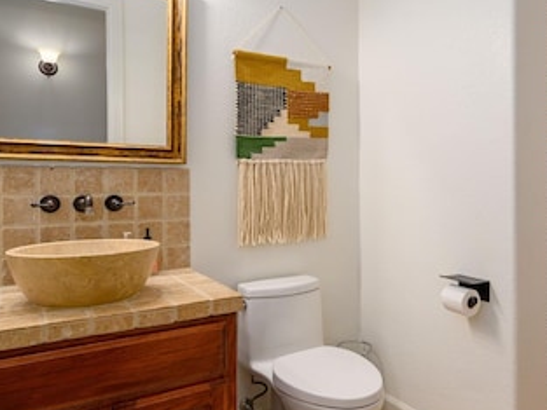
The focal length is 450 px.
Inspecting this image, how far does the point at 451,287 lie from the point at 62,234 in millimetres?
1415

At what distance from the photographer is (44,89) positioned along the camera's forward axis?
169 cm

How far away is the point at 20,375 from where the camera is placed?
121 cm

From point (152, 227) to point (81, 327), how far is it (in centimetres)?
64

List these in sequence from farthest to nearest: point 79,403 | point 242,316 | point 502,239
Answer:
point 242,316
point 502,239
point 79,403

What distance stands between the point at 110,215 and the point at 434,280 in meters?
1.30

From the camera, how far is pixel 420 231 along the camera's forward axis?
1.89 metres

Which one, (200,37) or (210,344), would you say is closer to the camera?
(210,344)

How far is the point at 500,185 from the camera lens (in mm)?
1492

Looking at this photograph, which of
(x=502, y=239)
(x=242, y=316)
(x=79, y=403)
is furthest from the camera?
(x=242, y=316)

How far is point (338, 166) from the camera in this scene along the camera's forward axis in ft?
7.28

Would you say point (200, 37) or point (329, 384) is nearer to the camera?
point (329, 384)

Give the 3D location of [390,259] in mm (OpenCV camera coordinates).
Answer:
(571, 255, 2095)

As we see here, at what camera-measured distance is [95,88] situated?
1.76 metres

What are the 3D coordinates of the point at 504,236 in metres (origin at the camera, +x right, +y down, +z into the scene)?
(0.82, 0.11, 1.50)

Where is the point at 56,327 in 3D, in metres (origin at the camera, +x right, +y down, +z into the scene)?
(-0.53, 0.30, 1.23)

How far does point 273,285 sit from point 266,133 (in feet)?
2.19

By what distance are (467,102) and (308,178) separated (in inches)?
31.6

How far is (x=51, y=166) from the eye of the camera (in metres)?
1.71

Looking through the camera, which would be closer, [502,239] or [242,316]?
[502,239]

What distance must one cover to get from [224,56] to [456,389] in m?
1.68

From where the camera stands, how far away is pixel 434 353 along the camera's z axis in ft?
6.06

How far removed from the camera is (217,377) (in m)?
1.43
